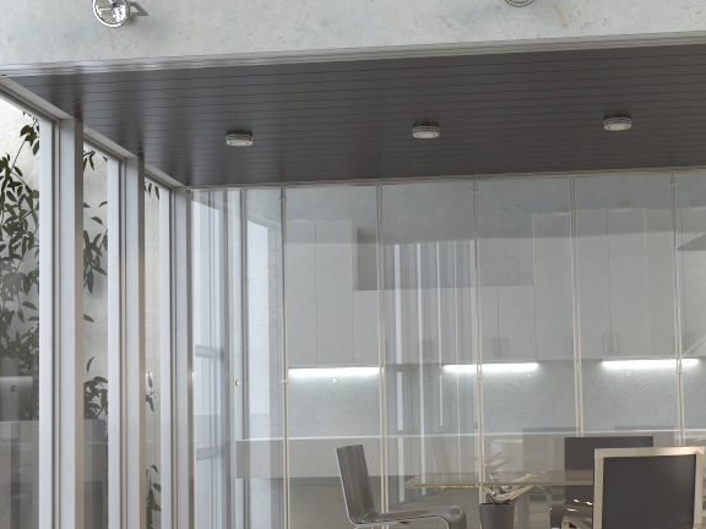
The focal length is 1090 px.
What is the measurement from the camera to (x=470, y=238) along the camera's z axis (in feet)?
24.2

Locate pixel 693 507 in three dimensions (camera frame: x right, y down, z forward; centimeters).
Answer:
(160, 114, 495)

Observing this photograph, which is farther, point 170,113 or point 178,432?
point 178,432

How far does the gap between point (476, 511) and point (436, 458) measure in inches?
17.3

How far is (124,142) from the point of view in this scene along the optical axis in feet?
21.3

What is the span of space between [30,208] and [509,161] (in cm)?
295

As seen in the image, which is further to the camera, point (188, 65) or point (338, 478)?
point (338, 478)

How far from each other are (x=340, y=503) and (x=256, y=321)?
1.38 metres

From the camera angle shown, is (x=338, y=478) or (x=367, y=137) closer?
(x=367, y=137)

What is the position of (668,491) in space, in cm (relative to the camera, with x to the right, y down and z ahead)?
(147, 106, 491)

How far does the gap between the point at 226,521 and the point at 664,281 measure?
11.1 feet

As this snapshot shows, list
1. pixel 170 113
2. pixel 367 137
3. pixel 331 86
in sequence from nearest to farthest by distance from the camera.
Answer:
pixel 331 86 < pixel 170 113 < pixel 367 137

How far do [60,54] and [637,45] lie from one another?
2.55 metres

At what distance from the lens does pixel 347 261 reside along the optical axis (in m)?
7.54

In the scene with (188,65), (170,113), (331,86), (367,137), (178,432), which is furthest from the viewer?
(178,432)

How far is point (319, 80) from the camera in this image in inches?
208

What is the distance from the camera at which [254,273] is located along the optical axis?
7.62 metres

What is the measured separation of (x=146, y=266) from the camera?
23.8 feet

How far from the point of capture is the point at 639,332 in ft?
23.4

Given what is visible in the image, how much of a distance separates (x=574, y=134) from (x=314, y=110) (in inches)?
61.4

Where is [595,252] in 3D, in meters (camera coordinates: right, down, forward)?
(1.64, -0.08, 7.26)

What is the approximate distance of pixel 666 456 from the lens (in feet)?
16.1

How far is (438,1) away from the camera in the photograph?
4783mm
